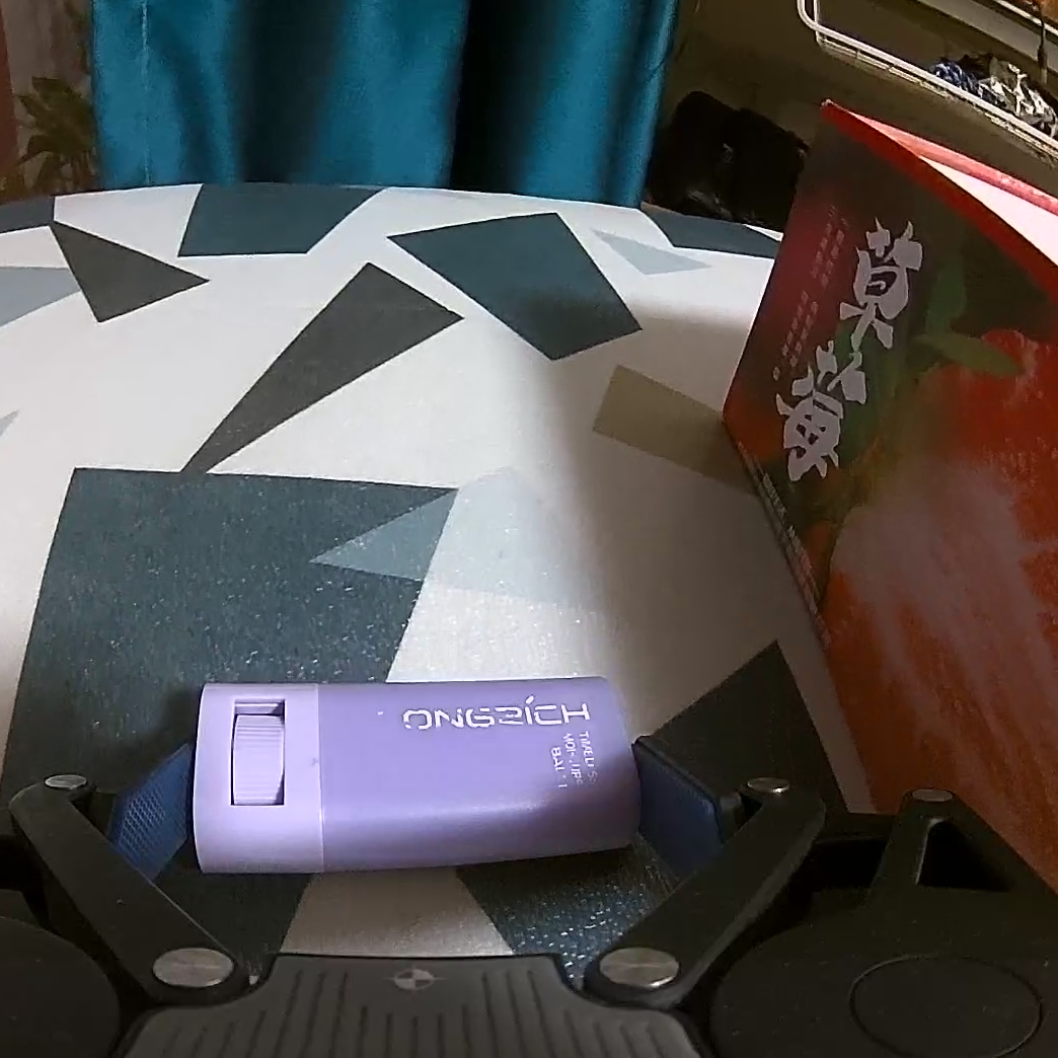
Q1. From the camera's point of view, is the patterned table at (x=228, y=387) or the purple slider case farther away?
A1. The patterned table, it's more distant.

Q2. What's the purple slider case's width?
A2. I'd estimate 3.6 cm.

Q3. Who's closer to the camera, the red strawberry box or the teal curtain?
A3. the red strawberry box

